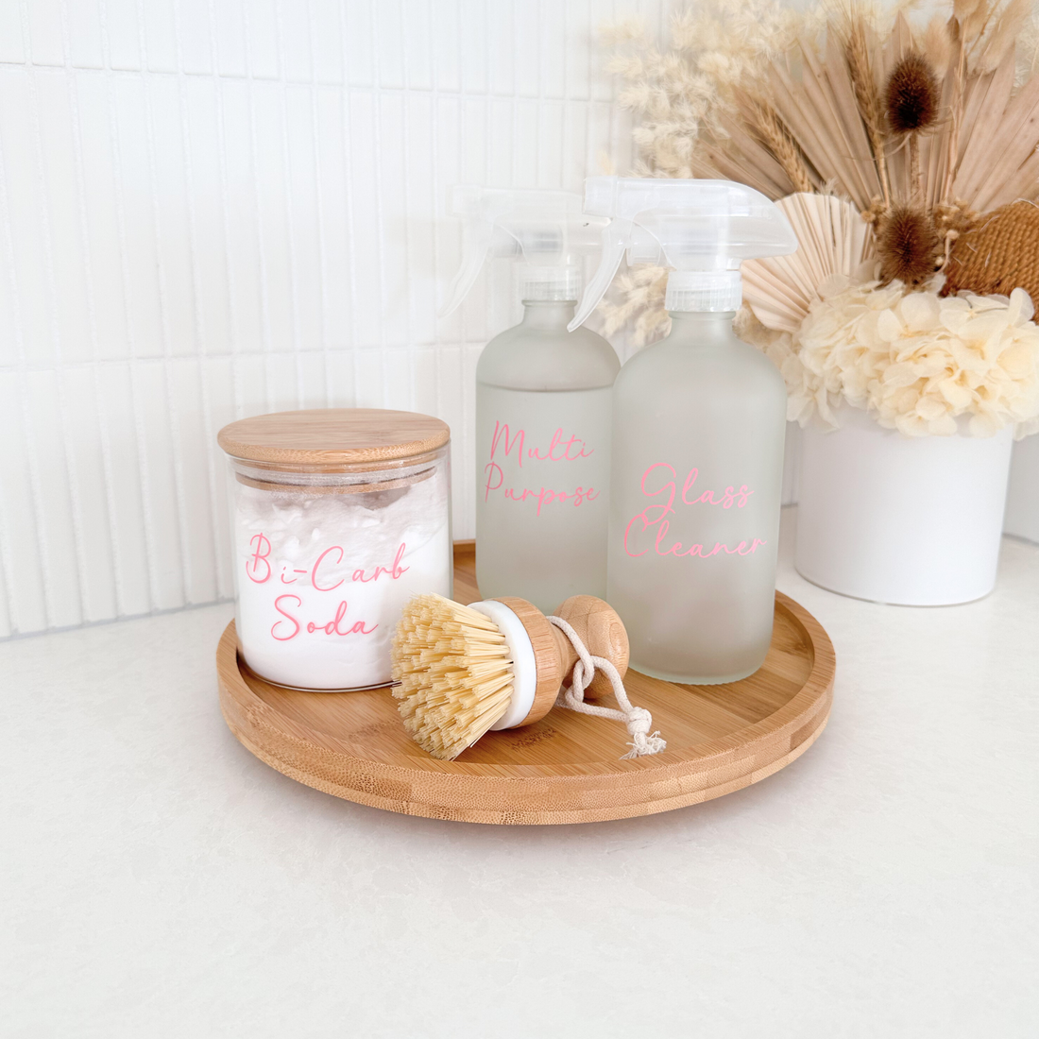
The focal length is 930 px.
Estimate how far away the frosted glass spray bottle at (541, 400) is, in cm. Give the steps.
Edge pixels: (509, 189), (549, 611)
Real size parallel to the image plane: about 26.3 cm
Size in the image = sqrt((549 - 509)^2 + (611 - 189)^2) = 424 px
Distance = focal length * real size / size in the image = 930 * 26.3 / 424 = 57.7 cm
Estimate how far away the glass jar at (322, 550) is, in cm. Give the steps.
Edge pixels: (334, 409), (334, 691)
Real size parallel to the image plane: about 14.5 cm
Size in the image = 691 - 409 = 282 px
Distance = focal length * real size / size in the image = 930 * 14.5 / 282 = 47.8 cm
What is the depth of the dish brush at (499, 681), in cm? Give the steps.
Edge pixels: (400, 712), (649, 712)
Real size parallel to the image plane: about 11.5 cm
Size in the image = 649 - 400 = 249 px
Distance = focal length * real size / size in the image = 930 * 11.5 / 249 = 43.0 cm
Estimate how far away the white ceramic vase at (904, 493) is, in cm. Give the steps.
Edge pixels: (799, 506), (1004, 506)
Real size parallel to the image plane: about 14.9 cm
Size in the image = 1004 - 799 = 205 px
Distance = focal length * real size / size in the image = 930 * 14.9 / 205 = 67.6 cm
